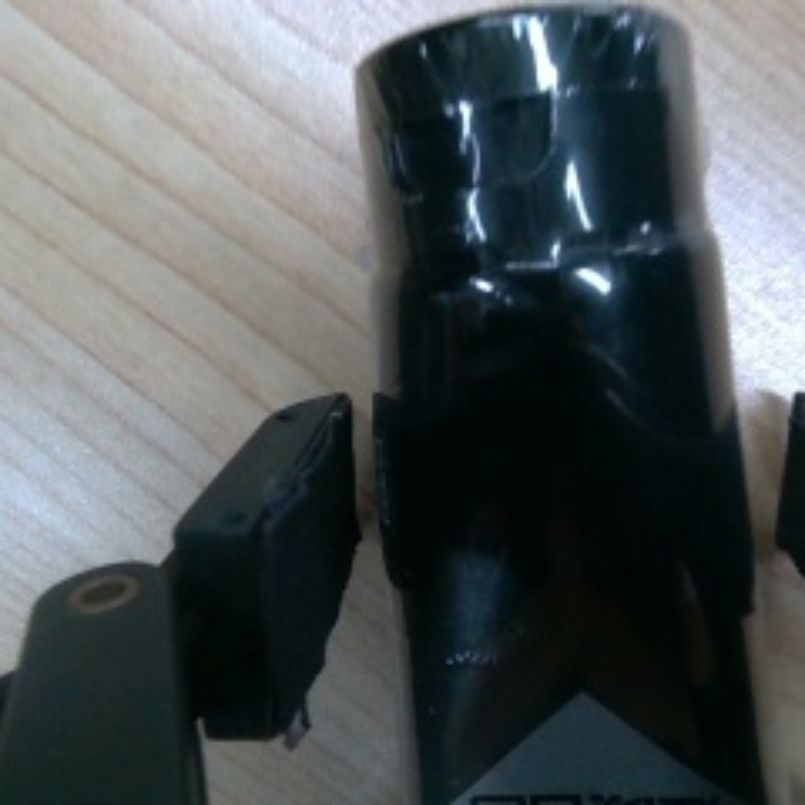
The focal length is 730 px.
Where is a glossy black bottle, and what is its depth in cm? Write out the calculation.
Location: (561, 501)
Opposite edges: (375, 420), (734, 399)
Size in pixels = sqrt((734 - 375)**2 + (420 - 399)**2) = 360 px
True size ~ 3.6 cm
Distance from the camera = focal length * true size / size in pixels = 730 * 3.6 / 360 = 7.3 cm
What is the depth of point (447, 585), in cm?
7.1
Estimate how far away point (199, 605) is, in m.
0.066
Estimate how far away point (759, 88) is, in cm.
10.4
